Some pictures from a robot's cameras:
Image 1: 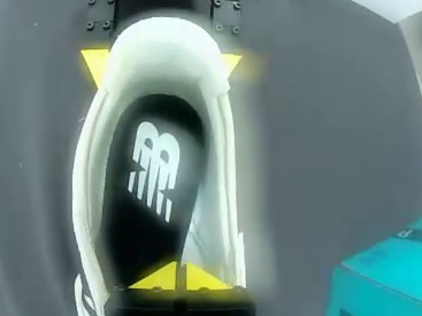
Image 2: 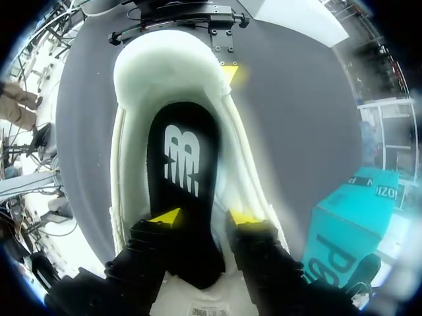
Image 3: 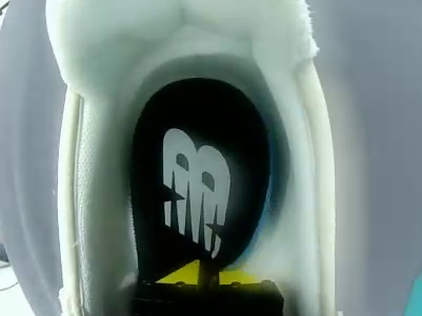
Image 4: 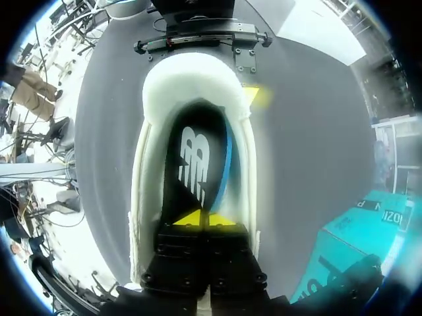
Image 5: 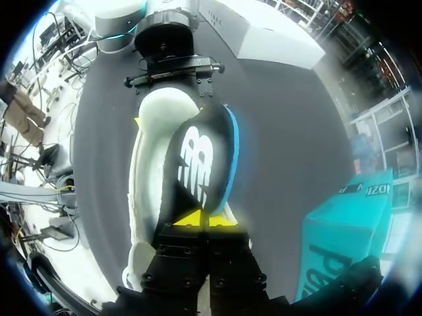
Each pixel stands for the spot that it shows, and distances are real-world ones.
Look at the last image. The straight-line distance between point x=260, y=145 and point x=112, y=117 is 26.2 cm.
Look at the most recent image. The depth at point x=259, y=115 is 22.6 cm.
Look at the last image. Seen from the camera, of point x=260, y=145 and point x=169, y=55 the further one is point x=260, y=145.
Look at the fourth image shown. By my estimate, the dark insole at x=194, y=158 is 11.2 cm from the camera.
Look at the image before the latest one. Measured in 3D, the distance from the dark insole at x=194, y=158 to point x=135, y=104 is 11.9 cm.
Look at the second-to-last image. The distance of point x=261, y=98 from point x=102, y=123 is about 22.3 cm.
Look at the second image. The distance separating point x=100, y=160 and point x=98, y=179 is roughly 2.5 cm.
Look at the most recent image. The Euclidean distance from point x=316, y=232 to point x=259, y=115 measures 23.2 cm.
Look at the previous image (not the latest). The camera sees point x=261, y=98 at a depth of 15.8 cm.
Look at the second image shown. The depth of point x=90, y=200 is 13.8 cm.
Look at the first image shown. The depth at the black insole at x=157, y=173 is 14.2 cm.
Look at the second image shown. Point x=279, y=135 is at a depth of 16.2 cm.
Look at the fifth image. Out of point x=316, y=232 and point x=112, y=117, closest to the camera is point x=316, y=232.
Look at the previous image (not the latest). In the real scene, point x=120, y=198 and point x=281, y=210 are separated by 21.7 cm, point to point.
